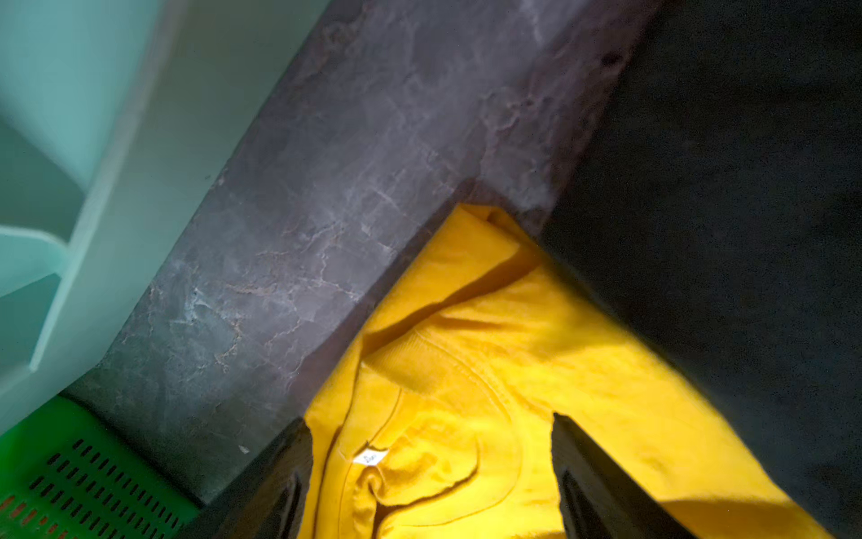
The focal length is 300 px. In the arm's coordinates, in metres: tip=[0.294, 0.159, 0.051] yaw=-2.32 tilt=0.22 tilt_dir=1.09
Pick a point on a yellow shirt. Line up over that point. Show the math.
Yellow shirt: at (483, 349)
Spot straight below the gripper: (440, 380)
Gap right in the image ≈ 0.015 m
Gap up in the image ≈ 0.014 m
Image right, in the arm's axes = (cos(yaw), sin(yaw)) = (cos(-2.32), sin(-2.32)) = (-0.681, -0.732)
Image up, in the arm's axes = (-sin(yaw), cos(yaw)) = (0.732, -0.681)
Move = gap right × image right + gap up × image up = 0.015 × (-0.681, -0.732) + 0.014 × (0.732, -0.681) = (0.000, -0.021) m
Target = tip + move = (0.294, 0.159) + (0.000, -0.021) = (0.294, 0.138) m
Length of the move = √(0.000² + (-0.021)²) = 0.021 m
Lined up already (within 0.02 m)? 0.021 ≥ 0.02, so no
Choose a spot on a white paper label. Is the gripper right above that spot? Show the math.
White paper label: at (369, 457)
Spot straight below the gripper: (440, 380)
Gap right in the image ≈ -0.034 m
Gap up in the image ≈ -0.063 m
Image right, in the arm's axes = (cos(yaw), sin(yaw)) = (cos(-2.32), sin(-2.32)) = (-0.681, -0.732)
Image up, in the arm's axes = (-sin(yaw), cos(yaw)) = (0.732, -0.681)
Move = gap right × image right + gap up × image up = -0.034 × (-0.681, -0.732) + (-0.063) × (0.732, -0.681) = (-0.023, 0.068) m
Target = tip + move = (0.294, 0.159) + (-0.023, 0.068) = (0.271, 0.227) m
Length of the move = √((-0.023)² + 0.068²) = 0.072 m
Lined up (within 0.02 m)? 0.072 ≥ 0.02, so no
